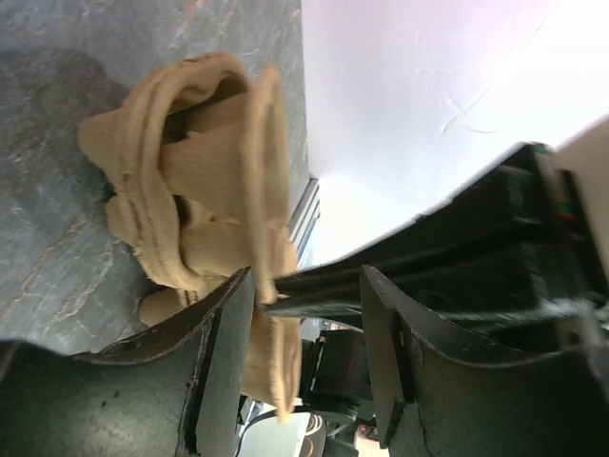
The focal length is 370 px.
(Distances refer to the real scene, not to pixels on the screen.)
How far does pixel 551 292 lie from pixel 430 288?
0.133ft

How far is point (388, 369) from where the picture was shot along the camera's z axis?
0.097 m

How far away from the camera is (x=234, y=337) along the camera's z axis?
11.1 cm

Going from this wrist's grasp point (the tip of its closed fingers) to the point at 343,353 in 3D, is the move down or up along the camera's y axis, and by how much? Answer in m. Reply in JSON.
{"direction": "down", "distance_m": 0.107}

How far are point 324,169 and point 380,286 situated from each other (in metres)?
0.509

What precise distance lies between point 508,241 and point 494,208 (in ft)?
0.041

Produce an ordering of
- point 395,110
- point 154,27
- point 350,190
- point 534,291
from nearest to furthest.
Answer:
point 534,291 < point 154,27 < point 395,110 < point 350,190

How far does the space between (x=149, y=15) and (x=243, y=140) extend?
0.123 meters

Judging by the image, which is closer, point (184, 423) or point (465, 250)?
point (184, 423)

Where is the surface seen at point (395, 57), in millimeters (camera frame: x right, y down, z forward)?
(109, -219, 473)

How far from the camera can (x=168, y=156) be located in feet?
0.493

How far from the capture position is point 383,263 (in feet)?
0.508

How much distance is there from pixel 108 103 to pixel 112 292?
9.7 centimetres

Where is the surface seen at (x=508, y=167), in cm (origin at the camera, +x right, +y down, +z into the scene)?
(6.8, -2.2, 12.7)

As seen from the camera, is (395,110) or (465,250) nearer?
(465,250)

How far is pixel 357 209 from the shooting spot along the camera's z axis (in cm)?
65.3

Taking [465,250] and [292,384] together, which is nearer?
[465,250]

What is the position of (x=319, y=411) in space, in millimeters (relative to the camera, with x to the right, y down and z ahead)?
(9, 178, 364)

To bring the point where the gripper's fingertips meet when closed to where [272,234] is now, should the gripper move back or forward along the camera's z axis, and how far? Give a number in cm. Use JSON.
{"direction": "forward", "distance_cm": 6.1}

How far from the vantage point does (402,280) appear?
0.487 feet

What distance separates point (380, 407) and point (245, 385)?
4.75 inches

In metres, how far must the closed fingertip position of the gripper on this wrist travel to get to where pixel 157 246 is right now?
0.065

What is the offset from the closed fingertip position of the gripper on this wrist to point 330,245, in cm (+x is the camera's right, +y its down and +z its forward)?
(4.1, 1.1, 57.4)

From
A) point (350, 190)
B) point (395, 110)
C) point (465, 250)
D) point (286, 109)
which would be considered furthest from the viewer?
point (350, 190)

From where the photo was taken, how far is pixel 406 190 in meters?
0.600

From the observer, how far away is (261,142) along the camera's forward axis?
13.3 centimetres

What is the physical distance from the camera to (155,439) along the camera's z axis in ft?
0.202
